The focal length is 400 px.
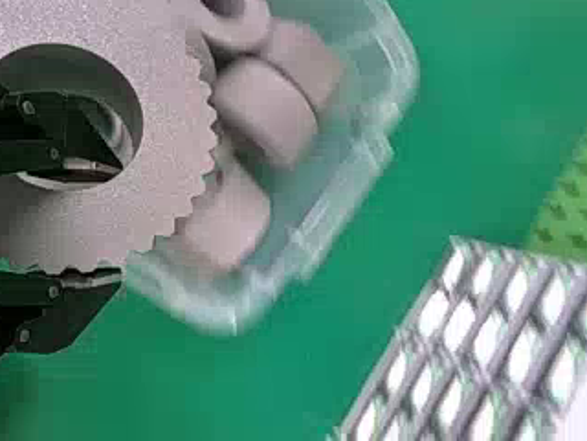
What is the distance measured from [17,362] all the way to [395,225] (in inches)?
17.68

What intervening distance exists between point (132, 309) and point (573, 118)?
0.784 meters

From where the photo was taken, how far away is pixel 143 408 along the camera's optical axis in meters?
0.399

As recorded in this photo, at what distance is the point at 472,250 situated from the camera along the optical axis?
0.559m

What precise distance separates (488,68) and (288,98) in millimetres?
418

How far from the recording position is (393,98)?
0.333 m

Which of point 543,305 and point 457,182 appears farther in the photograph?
point 457,182

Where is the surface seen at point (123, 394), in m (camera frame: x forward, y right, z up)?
(0.387, -0.170, -0.173)

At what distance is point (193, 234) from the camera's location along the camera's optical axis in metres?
0.314

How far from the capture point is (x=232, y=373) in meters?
0.446

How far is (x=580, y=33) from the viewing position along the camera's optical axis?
2.278 feet

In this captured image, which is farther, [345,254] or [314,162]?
[345,254]

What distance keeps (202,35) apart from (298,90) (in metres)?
0.086

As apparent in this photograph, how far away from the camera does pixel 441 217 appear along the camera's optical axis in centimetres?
58.3

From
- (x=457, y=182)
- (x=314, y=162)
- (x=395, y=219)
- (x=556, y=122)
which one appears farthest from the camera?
(x=556, y=122)

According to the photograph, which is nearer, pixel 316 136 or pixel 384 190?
pixel 316 136

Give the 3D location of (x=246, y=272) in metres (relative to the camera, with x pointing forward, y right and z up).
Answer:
(0.319, -0.038, -0.042)

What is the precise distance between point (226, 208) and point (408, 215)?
1.043 feet

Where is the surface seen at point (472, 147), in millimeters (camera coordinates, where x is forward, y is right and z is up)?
(598, 267, 108)

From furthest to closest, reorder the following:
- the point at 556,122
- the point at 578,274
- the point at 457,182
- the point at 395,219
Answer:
the point at 556,122, the point at 457,182, the point at 395,219, the point at 578,274

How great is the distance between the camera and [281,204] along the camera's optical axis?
349 millimetres

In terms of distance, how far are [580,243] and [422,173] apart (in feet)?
0.968

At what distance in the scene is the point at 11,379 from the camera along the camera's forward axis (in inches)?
13.29
